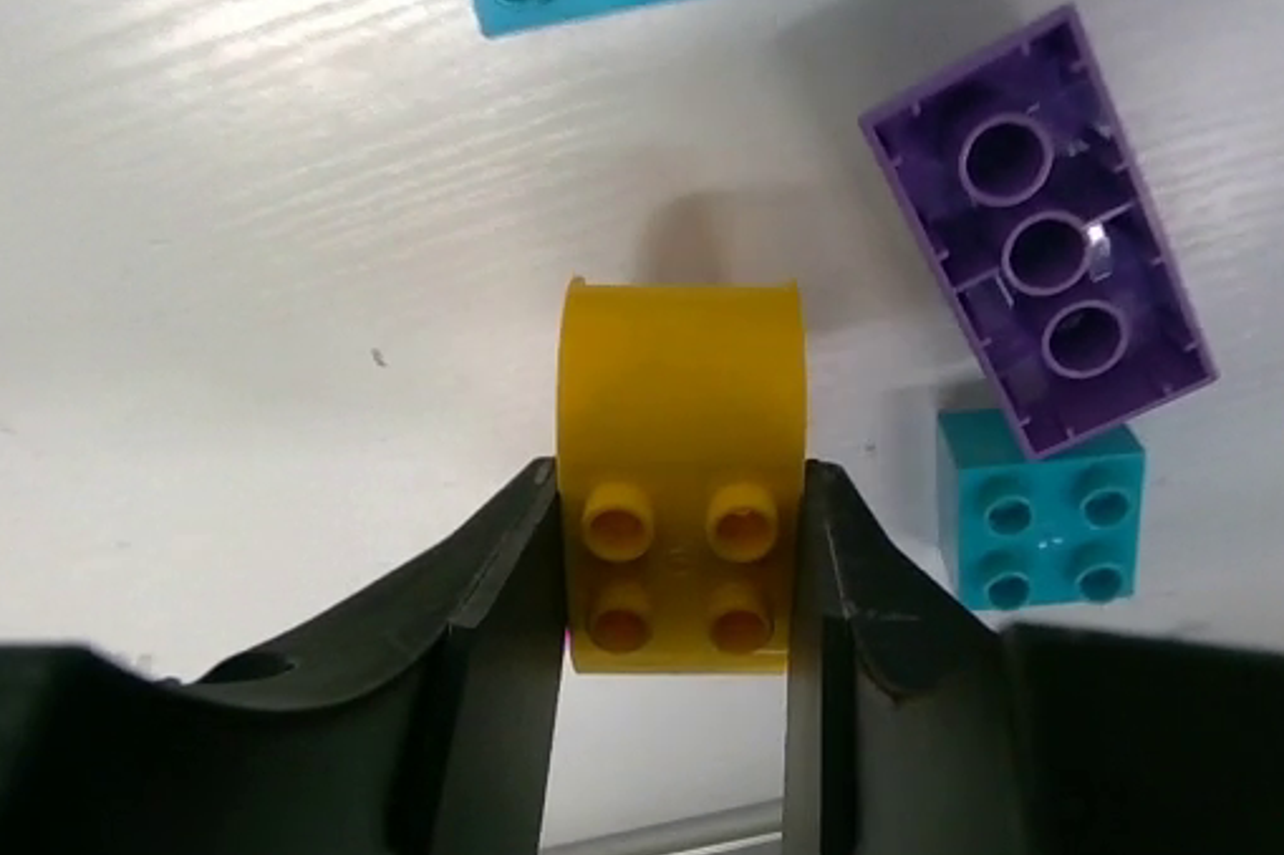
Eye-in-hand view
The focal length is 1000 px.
Operator: Rotating the picture 90 degrees counterclockwise, which would sit farther right, the yellow brick located at (682, 382) or the purple lego located at (1007, 160)?
Robot: the yellow brick
Operator: After the wrist spins the camera 180 degrees about its viewing axis, where does the purple lego located at (1007, 160) appear, right or left?
Robot: left
Operator: Seen from the reverse side of a transparent slide of this photo, which side of the yellow brick located at (682, 382) is the purple lego located at (1007, 160) on: left or right?
Robot: left
Operator: If the photo is revealed on screen with a downward wipe, which of the yellow brick located at (682, 382) or the purple lego located at (1007, 160) shows up first?
Robot: the purple lego
